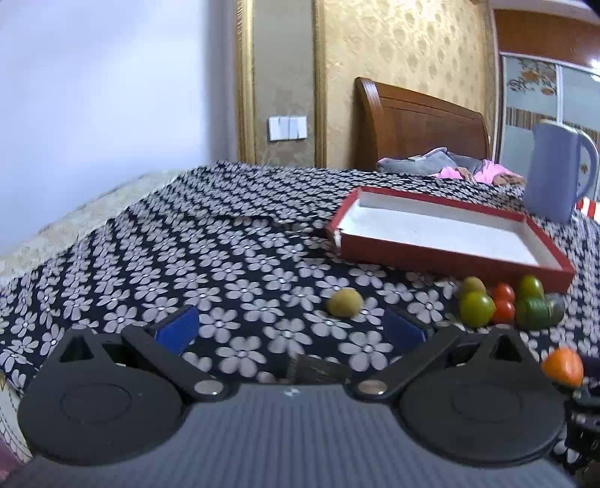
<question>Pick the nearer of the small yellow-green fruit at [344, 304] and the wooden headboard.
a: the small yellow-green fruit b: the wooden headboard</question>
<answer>a: the small yellow-green fruit</answer>
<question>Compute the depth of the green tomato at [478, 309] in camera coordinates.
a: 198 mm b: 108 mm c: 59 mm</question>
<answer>a: 198 mm</answer>
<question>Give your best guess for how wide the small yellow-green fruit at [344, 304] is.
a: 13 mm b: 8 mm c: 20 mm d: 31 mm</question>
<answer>d: 31 mm</answer>
